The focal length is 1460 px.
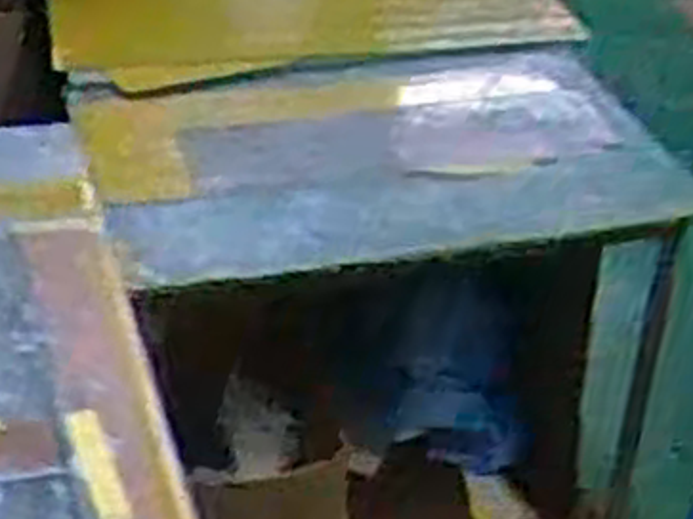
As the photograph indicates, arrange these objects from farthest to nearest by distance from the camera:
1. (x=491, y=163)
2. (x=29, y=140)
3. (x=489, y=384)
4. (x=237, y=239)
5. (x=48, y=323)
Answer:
(x=489, y=384) → (x=491, y=163) → (x=237, y=239) → (x=29, y=140) → (x=48, y=323)

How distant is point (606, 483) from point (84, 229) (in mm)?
946

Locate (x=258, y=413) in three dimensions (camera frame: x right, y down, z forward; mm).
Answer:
(-110, 193, 1820)

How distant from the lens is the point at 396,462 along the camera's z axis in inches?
76.14

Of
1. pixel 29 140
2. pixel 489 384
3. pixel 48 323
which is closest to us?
pixel 48 323

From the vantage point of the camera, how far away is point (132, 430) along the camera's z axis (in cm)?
98.8

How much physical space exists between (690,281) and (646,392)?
0.178 metres

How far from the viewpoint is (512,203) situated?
5.409 feet

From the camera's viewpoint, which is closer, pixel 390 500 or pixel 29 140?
pixel 29 140

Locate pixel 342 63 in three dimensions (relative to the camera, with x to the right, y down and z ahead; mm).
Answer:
(-6, -263, 1980)

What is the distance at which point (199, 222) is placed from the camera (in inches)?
62.92

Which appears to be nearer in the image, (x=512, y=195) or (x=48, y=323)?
(x=48, y=323)

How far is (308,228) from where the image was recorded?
1.569 meters

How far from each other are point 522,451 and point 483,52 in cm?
56.1

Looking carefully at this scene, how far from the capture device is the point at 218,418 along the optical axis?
1.792 metres

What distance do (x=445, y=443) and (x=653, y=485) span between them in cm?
27.5

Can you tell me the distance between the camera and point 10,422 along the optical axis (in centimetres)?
96.2

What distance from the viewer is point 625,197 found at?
1.673 meters

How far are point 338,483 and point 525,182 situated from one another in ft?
1.532

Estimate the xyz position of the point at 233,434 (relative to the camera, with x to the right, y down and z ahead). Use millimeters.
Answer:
(-140, 218, 1806)

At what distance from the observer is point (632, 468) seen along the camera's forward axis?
193.5cm

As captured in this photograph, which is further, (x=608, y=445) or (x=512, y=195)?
(x=608, y=445)

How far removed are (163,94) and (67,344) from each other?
2.788 feet
